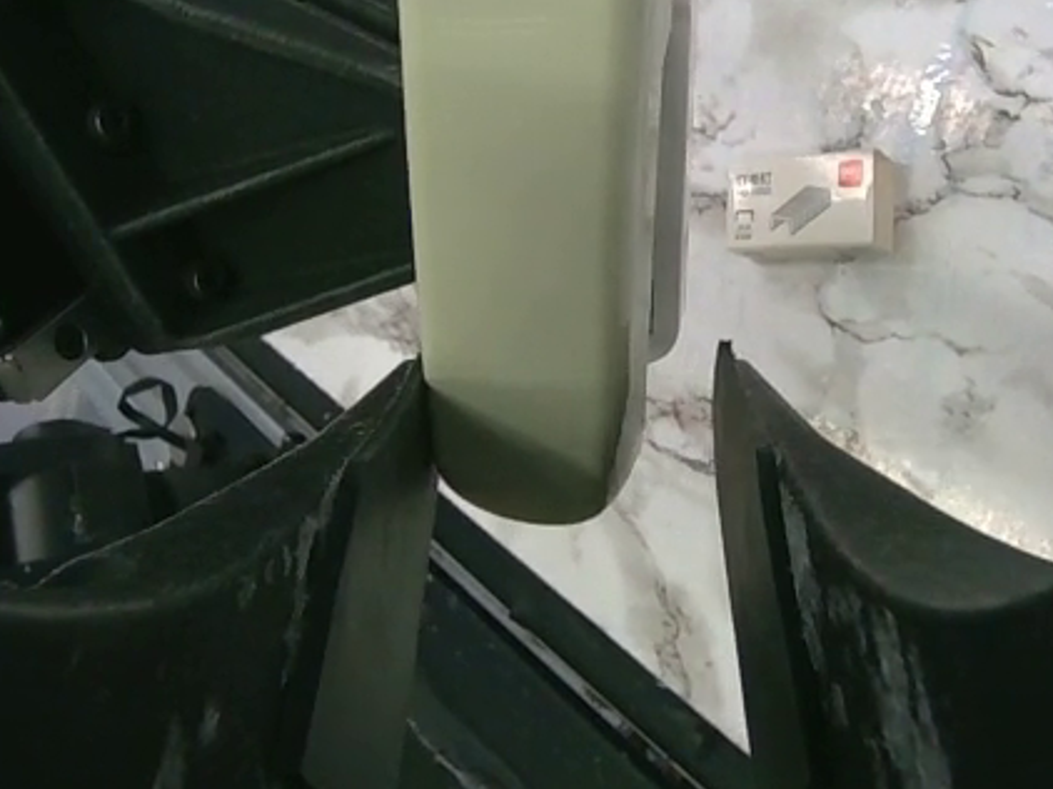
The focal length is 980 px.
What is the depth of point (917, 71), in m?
0.32
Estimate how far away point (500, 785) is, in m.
0.40
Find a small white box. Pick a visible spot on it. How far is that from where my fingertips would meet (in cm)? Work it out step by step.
Where the fingertips would meet: at (577, 384), depth: about 14.9 cm
Small white box: at (819, 205), depth: about 31.6 cm
Ahead = object depth - fingertip depth = 31.6 - 14.9 = 16.7 cm
Right of the fingertips: about 7.1 cm
Down from the fingertips: about -3.5 cm
Total distance = sqrt(ahead^2 + right^2 + down^2) = sqrt(16.7^2 + 7.1^2 + (-3.5)^2) = 18.5 cm
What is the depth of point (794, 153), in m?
0.34
